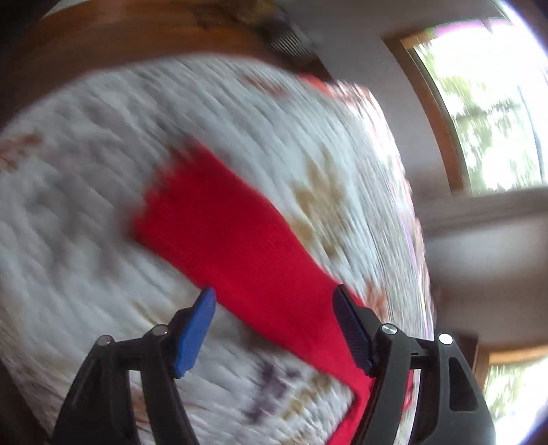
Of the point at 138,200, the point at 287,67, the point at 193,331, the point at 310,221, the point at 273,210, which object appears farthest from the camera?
the point at 287,67

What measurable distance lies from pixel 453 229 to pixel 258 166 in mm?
1849

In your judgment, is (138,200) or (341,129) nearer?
(138,200)

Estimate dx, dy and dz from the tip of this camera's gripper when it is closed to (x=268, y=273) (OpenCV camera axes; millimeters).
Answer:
(-5, 1, 49)

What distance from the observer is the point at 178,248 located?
0.138 m

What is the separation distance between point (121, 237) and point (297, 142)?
17.5cm

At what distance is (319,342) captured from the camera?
0.696 ft

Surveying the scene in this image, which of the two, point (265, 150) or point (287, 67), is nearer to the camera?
point (265, 150)

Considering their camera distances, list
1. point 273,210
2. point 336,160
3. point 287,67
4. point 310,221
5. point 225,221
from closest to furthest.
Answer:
1. point 225,221
2. point 273,210
3. point 310,221
4. point 336,160
5. point 287,67

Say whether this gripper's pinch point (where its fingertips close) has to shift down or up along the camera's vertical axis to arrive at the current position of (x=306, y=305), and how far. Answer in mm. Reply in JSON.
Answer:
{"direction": "down", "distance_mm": 41}

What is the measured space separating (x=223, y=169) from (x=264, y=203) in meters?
0.043

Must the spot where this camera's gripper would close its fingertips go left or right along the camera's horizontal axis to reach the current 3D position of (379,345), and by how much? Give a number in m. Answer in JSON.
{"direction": "right", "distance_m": 0.043}

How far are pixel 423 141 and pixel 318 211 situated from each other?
5.587ft

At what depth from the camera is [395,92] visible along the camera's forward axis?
1194mm

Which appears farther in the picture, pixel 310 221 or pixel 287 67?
pixel 287 67

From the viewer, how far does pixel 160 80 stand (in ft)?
0.493

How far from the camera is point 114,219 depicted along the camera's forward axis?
111 mm

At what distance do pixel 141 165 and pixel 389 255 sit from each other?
15.22 inches

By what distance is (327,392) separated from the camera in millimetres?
225

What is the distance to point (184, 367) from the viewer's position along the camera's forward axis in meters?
0.063

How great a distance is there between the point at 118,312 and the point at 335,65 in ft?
6.923

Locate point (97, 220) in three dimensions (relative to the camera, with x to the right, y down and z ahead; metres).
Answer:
(-0.118, -0.008, 0.103)

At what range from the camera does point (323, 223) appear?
22.5 centimetres

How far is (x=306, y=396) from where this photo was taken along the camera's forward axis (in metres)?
0.200

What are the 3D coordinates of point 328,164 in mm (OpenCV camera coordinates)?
(62, -76, 223)

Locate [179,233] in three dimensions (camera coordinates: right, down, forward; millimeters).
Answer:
(-67, 1, 139)

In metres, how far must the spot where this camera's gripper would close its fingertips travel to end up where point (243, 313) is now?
0.058
